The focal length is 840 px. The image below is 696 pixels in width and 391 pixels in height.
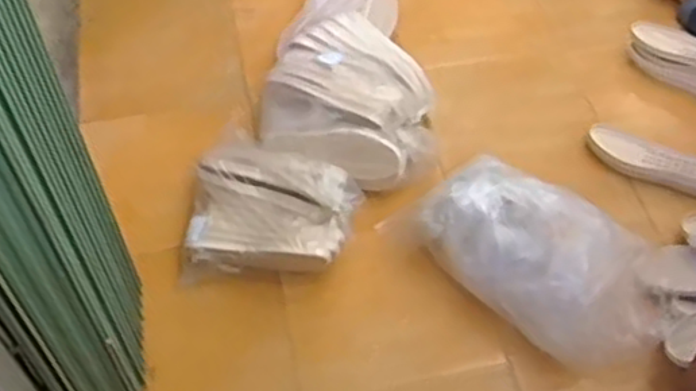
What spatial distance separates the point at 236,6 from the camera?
207.2 centimetres

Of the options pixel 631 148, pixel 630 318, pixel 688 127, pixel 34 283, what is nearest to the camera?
pixel 34 283

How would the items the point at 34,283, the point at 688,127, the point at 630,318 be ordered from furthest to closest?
the point at 688,127 → the point at 630,318 → the point at 34,283

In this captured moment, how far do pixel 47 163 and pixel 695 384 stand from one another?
1031mm

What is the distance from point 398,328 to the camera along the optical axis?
62.95 inches

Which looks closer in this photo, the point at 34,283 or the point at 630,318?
the point at 34,283

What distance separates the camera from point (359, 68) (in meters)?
1.786

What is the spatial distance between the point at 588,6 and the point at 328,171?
0.883m

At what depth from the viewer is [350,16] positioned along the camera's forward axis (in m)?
1.849

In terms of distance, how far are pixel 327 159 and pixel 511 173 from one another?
14.60 inches

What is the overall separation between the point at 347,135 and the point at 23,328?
790mm

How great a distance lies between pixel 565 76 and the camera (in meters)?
2.007

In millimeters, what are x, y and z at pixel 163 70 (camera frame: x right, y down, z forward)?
(-428, -290, 1952)

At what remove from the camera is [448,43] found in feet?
6.819

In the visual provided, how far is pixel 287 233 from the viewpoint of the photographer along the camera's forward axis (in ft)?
5.180

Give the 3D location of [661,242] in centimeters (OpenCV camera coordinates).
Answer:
(65.8, 9.8, 173.9)

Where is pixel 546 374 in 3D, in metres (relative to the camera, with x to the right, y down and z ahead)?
(0.364, 0.327, 1.523)

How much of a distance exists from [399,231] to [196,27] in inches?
30.11

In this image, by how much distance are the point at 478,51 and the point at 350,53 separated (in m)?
0.415

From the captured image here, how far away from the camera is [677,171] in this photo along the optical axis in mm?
1764

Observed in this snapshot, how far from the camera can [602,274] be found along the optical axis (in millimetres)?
1485

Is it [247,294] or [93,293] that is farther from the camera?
[247,294]

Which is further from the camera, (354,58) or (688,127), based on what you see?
(688,127)
